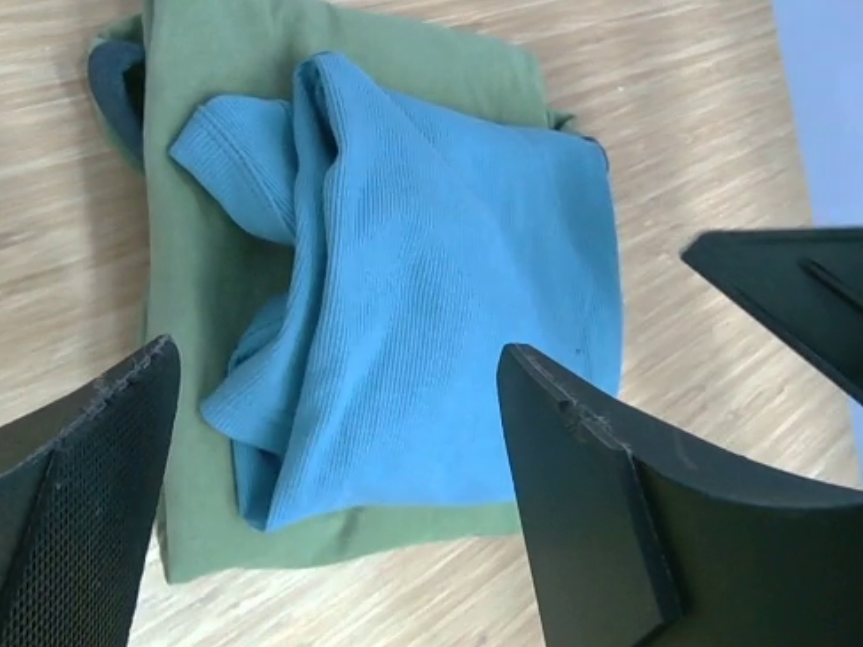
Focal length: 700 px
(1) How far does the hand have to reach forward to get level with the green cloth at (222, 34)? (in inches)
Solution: 5.5
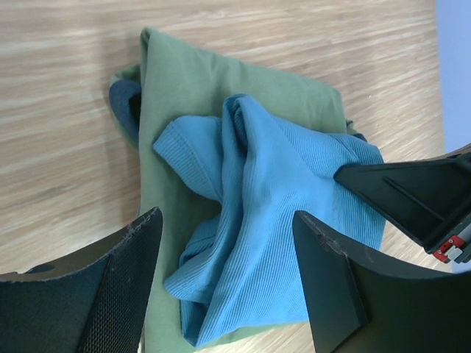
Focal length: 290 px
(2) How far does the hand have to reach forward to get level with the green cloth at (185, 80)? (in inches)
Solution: 3.3
